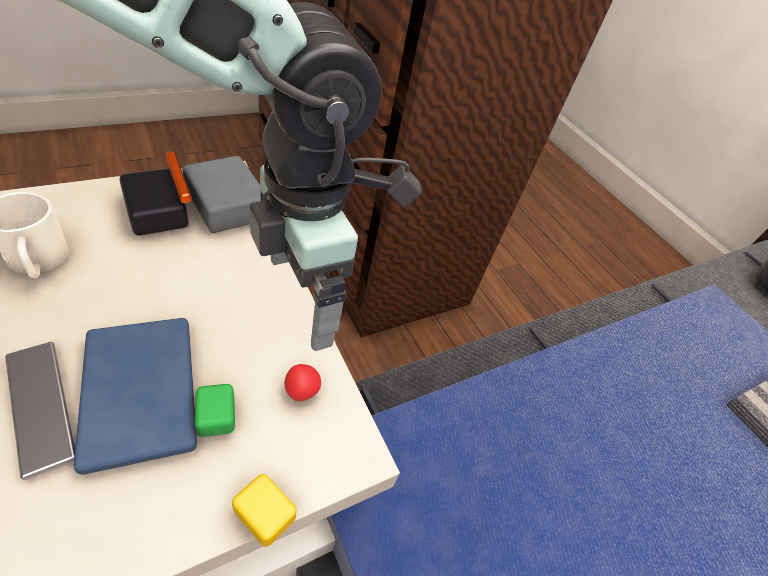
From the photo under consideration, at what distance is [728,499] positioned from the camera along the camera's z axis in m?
0.843

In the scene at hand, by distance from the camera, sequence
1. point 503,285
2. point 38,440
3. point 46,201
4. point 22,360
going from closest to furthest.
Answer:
point 38,440
point 22,360
point 46,201
point 503,285

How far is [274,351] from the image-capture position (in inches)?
27.62

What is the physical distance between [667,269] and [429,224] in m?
1.486

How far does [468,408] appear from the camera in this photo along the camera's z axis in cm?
87.7

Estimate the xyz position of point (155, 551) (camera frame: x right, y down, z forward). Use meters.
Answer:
(-0.244, 0.281, 0.513)

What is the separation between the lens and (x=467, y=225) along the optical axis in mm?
1493

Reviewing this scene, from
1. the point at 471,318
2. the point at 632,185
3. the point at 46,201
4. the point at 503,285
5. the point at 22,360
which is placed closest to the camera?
the point at 22,360

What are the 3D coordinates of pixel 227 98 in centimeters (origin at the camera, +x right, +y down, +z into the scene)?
(-79.6, -96.4, 244.5)

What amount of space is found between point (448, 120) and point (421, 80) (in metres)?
0.145

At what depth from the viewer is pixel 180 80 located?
232.6 cm

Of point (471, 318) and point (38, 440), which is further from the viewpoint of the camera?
point (471, 318)

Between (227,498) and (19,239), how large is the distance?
1.495ft

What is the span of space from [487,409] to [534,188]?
1.913 metres

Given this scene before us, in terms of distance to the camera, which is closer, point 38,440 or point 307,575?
point 38,440

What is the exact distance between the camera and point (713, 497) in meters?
0.841

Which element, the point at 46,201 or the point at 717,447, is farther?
the point at 717,447

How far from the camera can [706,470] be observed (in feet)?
2.869

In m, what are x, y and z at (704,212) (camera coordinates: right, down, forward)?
(1.512, -0.356, 2.266)

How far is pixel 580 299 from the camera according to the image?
202.9cm

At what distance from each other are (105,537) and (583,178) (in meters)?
2.738

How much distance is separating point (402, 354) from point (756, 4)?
197.1cm

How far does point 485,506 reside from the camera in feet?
2.507
